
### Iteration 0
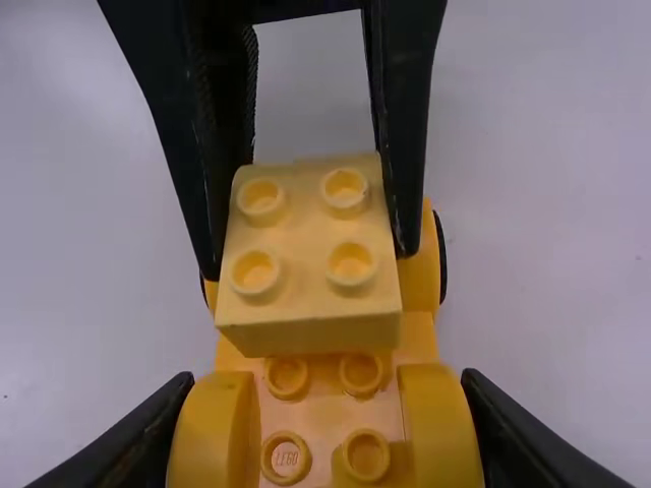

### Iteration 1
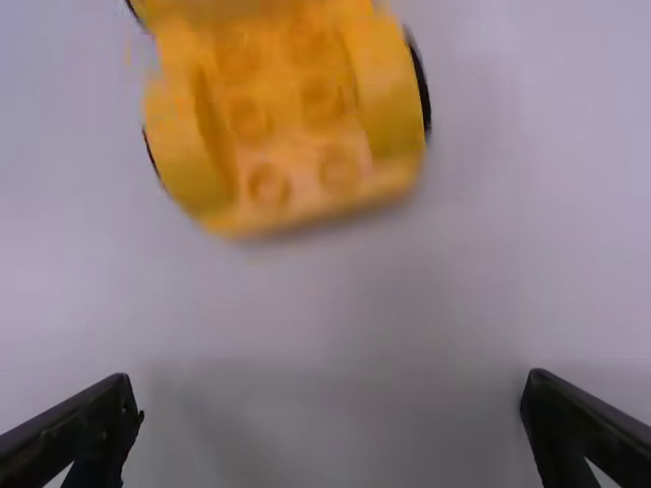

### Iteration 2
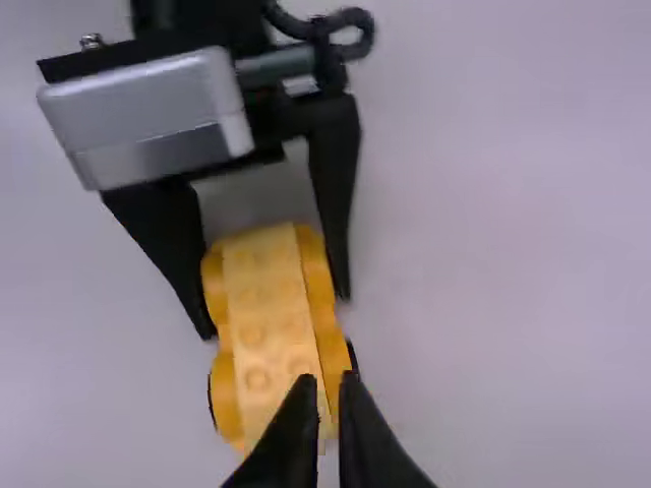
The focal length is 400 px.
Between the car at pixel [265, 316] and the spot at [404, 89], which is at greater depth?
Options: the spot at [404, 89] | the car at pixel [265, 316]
the spot at [404, 89]
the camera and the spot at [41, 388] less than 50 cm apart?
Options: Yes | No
Yes
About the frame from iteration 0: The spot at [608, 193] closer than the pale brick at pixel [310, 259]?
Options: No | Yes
No
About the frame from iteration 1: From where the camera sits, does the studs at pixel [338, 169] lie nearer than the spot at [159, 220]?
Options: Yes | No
Yes
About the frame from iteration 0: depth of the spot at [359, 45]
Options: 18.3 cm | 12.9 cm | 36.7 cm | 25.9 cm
18.3 cm
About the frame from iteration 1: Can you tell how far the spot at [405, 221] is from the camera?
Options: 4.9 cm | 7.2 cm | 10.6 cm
10.6 cm
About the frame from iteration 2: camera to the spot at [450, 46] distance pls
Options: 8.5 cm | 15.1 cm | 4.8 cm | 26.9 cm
26.9 cm
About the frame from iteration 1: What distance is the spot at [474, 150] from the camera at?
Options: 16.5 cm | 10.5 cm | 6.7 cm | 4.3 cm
10.5 cm
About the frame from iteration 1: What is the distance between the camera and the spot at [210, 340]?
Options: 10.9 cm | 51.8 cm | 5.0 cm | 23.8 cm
10.9 cm
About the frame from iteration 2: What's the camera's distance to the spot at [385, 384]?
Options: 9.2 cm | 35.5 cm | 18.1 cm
18.1 cm
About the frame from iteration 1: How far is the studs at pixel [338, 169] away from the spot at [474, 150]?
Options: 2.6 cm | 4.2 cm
4.2 cm
